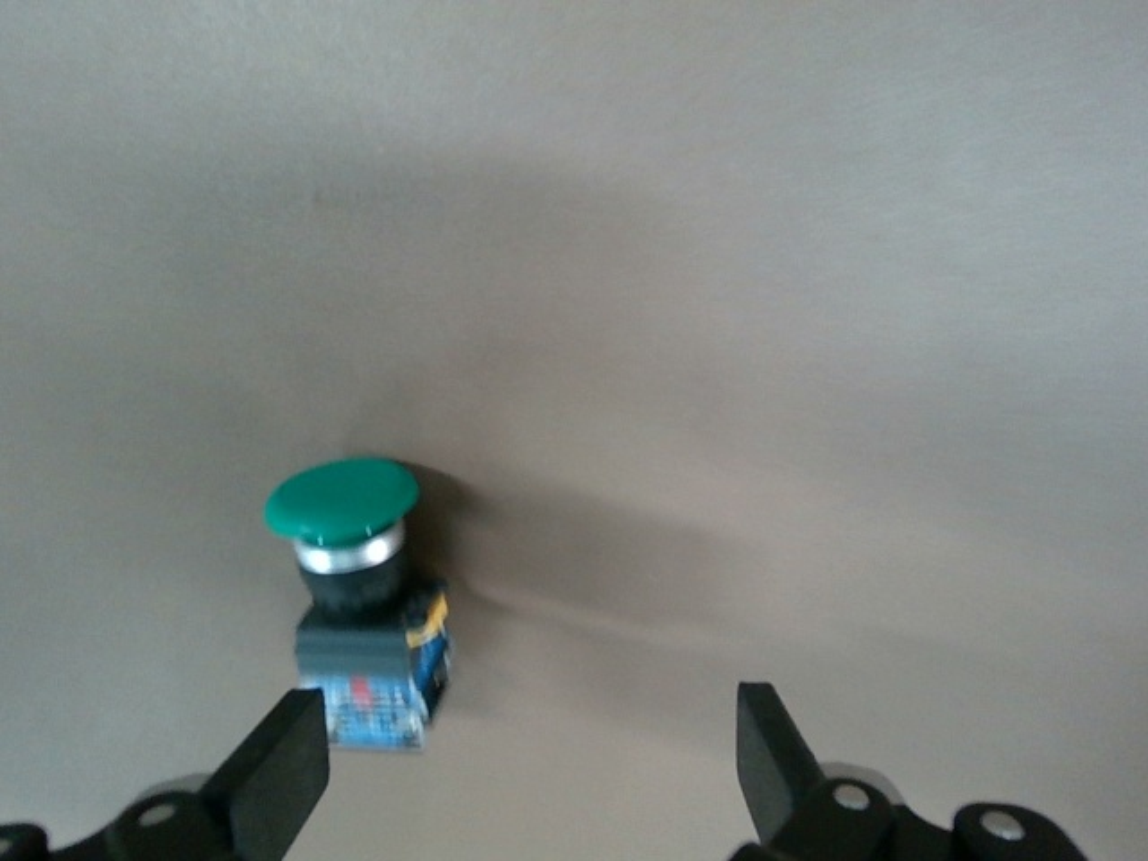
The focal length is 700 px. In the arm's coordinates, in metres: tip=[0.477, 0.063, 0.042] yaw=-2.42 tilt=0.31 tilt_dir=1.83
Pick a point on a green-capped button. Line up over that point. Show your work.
Green-capped button: pixel (359, 592)
Where the gripper would land: (565, 593)
Gap right in the picture ≈ -0.050 m
Gap up in the picture ≈ 0.014 m
Picture right, in the arm's axes = (cos(yaw), sin(yaw)) = (cos(-2.42), sin(-2.42)) = (-0.751, -0.661)
Picture up, in the arm's axes = (-sin(yaw), cos(yaw)) = (0.661, -0.751)
Move = gap right * picture right + gap up * picture up = -0.050 * (-0.751, -0.661) + 0.014 * (0.661, -0.751) = (0.047, 0.023) m
New position = tip + move = (0.477, 0.063) + (0.047, 0.023) = (0.524, 0.086) m
Length of the move = sqrt(0.047^2 + 0.023^2) = 0.052 m
Lined up before the move (within 0.02 m)? 0.052 >= 0.02, so no
